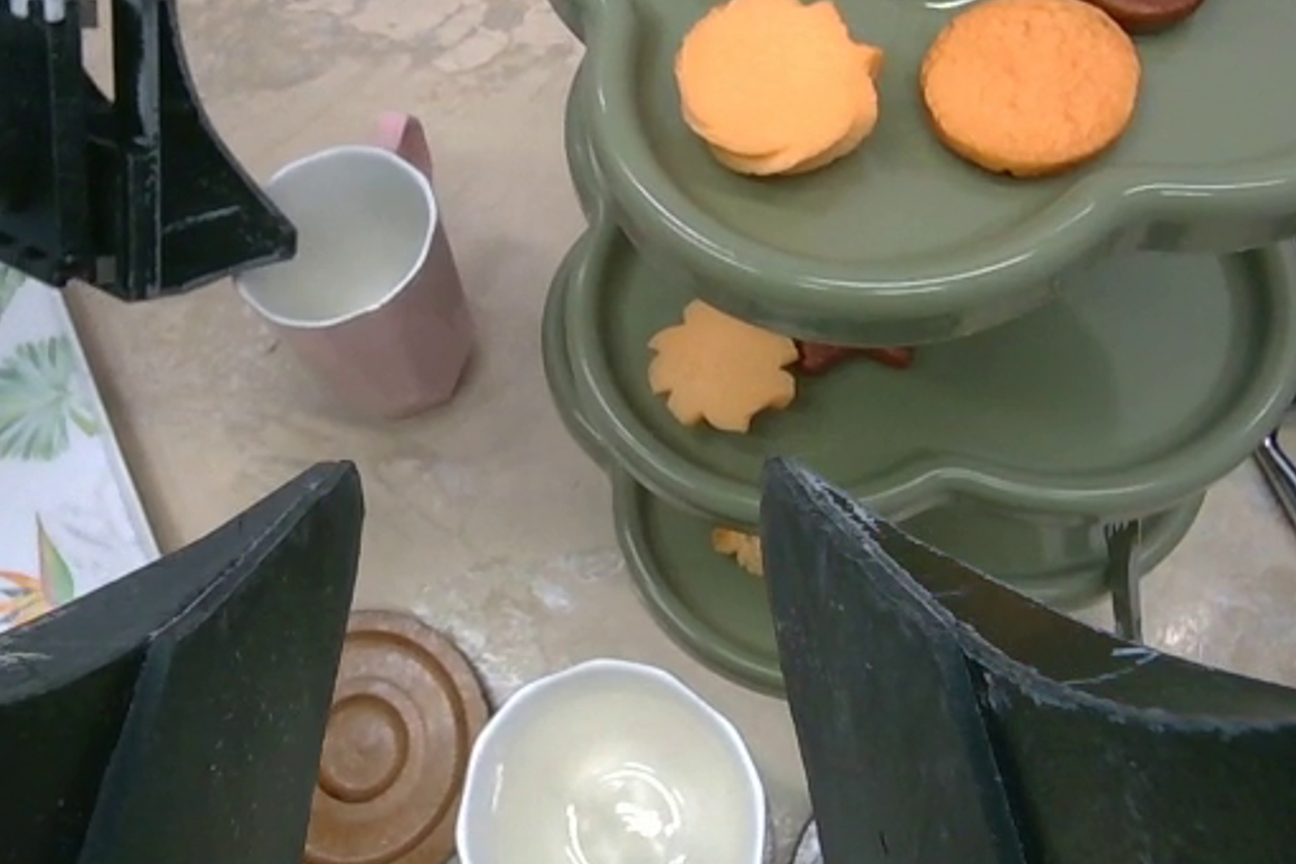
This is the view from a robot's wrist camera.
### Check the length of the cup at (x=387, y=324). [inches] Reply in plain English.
Taking its longest dimension, the cup at (x=387, y=324) measures about 4.6 in.

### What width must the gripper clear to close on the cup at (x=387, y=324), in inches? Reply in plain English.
The cup at (x=387, y=324) is roughly 3.1 in across.

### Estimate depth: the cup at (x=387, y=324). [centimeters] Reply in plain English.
In this image, the depth of the cup at (x=387, y=324) is roughly 38.4 cm.

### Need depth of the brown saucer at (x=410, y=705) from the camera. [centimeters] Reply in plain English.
Looking through the camera, the brown saucer at (x=410, y=705) is about 40.2 cm away.

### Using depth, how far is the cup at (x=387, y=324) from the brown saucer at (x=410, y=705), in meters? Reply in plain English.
The direct distance between the cup at (x=387, y=324) and the brown saucer at (x=410, y=705) works out to 0.154 m.

